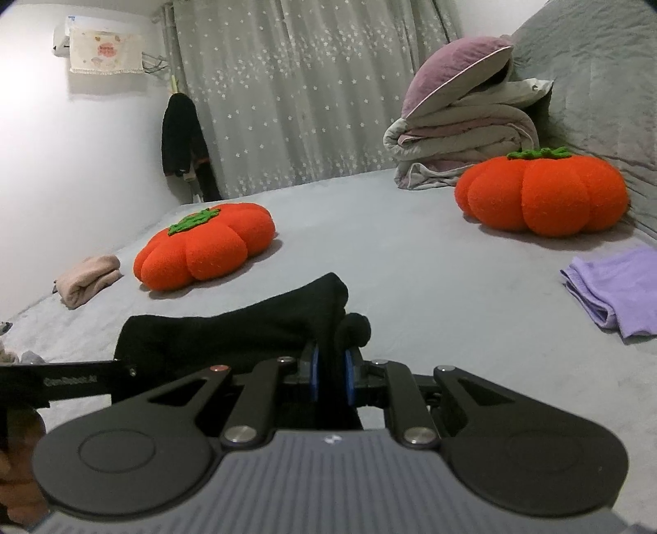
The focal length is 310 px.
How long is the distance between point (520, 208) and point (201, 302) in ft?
1.885

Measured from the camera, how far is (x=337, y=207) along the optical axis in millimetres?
930

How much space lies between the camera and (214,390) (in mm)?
72

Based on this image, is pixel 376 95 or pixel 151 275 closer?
pixel 151 275

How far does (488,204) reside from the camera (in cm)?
46.6

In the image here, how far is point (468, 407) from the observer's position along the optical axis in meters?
0.062

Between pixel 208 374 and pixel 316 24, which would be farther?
pixel 316 24

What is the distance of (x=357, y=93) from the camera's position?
206.1 cm

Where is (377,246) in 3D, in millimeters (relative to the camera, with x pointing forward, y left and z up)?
(572, -88, 50)

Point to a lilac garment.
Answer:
(612, 287)

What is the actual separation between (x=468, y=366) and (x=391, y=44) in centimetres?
242.2

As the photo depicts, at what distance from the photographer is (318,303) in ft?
0.502

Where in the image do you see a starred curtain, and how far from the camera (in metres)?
(308, 90), 2.092 metres

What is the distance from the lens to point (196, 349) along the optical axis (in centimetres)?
16.6

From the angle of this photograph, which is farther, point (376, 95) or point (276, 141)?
point (276, 141)

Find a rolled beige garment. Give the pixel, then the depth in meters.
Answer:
(88, 279), 0.696 meters

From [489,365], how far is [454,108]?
81.9cm

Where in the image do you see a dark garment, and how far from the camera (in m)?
(182, 135), 2.219 m

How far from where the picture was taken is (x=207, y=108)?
2304 mm

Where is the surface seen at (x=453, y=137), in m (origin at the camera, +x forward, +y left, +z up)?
(0.829, -0.379, 0.420)

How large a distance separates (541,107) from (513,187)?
669 mm
